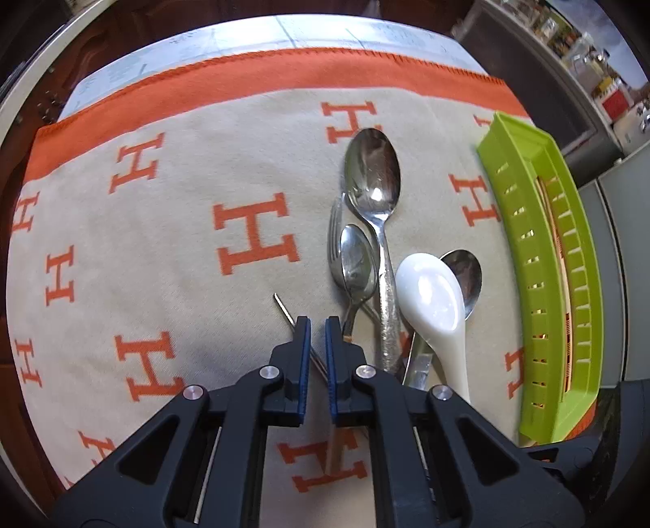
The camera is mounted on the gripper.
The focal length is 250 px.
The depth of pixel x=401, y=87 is 19.2 cm.
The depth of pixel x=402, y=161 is 16.7 cm.
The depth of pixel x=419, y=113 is 18.4 cm.
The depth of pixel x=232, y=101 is 16.4 cm.
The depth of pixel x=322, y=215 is 14.9 cm.
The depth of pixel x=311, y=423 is 11.8 cm.
